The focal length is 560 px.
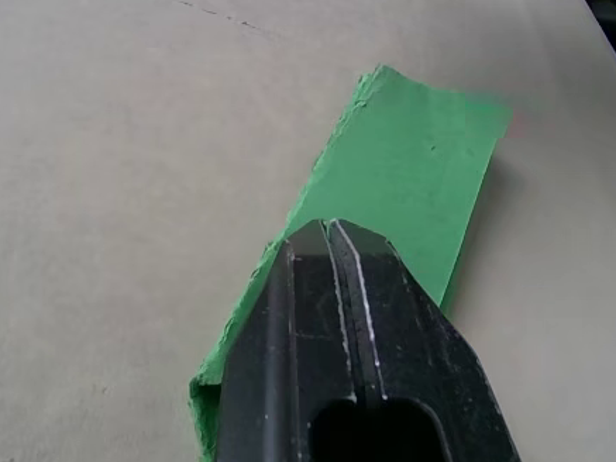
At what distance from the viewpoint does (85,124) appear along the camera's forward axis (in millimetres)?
110

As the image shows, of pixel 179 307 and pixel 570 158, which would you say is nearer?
pixel 179 307

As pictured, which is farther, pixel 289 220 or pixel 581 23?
pixel 581 23

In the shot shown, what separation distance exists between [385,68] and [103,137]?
0.251 ft

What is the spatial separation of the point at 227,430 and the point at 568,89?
0.185 meters

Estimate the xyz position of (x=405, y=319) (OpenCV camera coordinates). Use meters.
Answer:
(0.012, 0.011, 0.069)

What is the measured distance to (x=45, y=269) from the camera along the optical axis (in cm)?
9.1

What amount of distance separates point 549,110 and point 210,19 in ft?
0.371

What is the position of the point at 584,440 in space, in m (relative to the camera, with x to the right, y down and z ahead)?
(0.053, 0.040, 0.110)

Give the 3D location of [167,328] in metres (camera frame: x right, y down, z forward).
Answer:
(-0.024, 0.016, 0.093)

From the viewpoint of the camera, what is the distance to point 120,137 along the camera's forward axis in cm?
11.1

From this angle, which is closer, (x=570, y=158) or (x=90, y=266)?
(x=90, y=266)

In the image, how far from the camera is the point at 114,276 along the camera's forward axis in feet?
0.310

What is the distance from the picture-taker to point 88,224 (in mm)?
98

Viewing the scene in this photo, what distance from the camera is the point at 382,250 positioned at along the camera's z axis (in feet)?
0.267

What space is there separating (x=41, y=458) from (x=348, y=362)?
0.047m

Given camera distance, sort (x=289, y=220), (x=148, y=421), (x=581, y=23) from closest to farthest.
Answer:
1. (x=148, y=421)
2. (x=289, y=220)
3. (x=581, y=23)

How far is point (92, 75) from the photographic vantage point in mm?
118

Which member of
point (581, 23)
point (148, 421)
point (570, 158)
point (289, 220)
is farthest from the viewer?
point (581, 23)

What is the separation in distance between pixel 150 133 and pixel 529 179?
102mm

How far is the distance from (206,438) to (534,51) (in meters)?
0.185

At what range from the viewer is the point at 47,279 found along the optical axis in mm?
90

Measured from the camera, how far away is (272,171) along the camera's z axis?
0.398ft
